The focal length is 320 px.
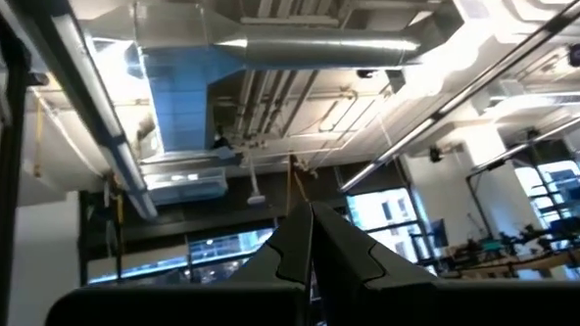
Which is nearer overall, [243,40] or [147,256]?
[243,40]

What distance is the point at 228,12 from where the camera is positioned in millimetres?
2286

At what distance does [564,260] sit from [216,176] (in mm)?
3546

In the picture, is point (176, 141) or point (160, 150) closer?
point (176, 141)

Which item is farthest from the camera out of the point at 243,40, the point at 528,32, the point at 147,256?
the point at 147,256

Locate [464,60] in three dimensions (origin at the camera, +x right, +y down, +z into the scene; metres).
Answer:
(1.502, -0.883, 2.751)

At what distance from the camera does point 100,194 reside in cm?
401.5

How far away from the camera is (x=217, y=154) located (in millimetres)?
3768

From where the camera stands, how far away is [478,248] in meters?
3.385

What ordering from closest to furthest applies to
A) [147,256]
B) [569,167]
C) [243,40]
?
[243,40], [147,256], [569,167]

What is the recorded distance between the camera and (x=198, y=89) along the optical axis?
240.7 centimetres

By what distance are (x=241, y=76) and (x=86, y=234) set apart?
106.61 inches

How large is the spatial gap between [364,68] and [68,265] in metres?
3.676

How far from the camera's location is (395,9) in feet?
8.381

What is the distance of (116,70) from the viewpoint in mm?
2193

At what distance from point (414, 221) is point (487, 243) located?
1.396m

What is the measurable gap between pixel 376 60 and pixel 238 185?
282.8 centimetres

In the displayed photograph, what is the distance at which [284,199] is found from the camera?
474.3 cm

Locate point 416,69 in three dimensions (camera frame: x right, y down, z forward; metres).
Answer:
(1.163, -0.853, 2.940)

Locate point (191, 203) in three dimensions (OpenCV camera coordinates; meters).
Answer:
(-1.379, 0.563, 4.433)

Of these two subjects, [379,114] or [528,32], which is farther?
[379,114]

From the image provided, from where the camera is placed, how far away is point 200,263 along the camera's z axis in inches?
163.72

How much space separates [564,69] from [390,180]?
2464 mm
